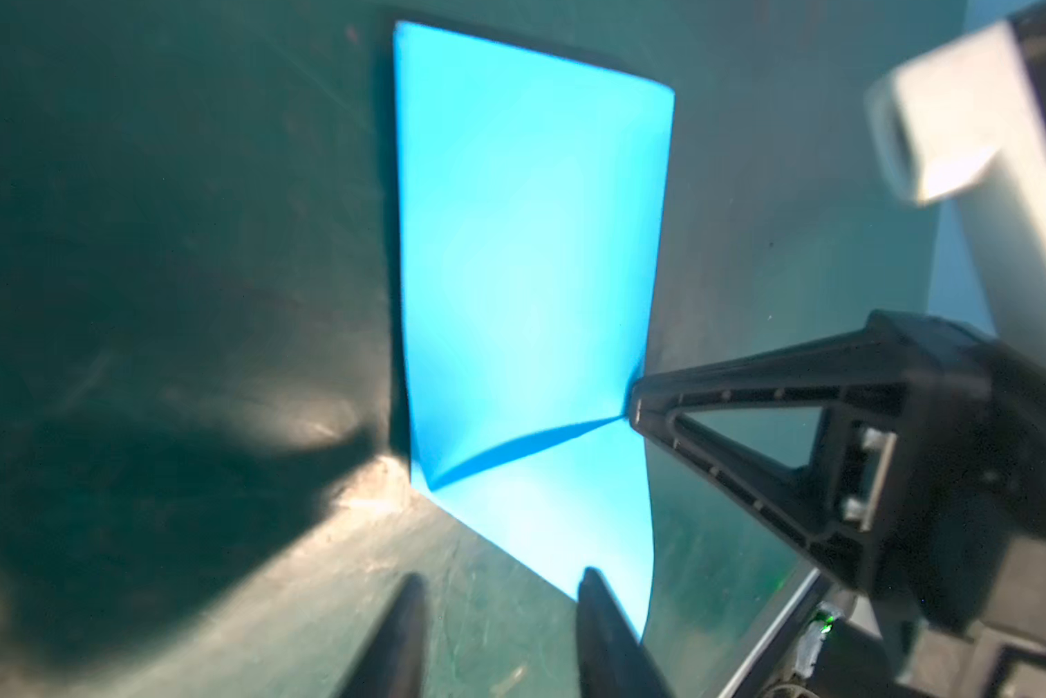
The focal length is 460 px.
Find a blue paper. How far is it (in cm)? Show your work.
Pixel: (534, 140)
Edges: (511, 554), (535, 53)
Apparent size = √((535 − 511)² + (554 − 53)²) = 502 px
Physical size ≈ 13.9 cm
Distance from the camera = focal length × physical size / apparent size = 460 × 13.9 / 502 = 12.7 cm
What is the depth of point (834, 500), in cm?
13.7
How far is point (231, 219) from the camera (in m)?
0.089
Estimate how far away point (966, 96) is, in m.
0.101
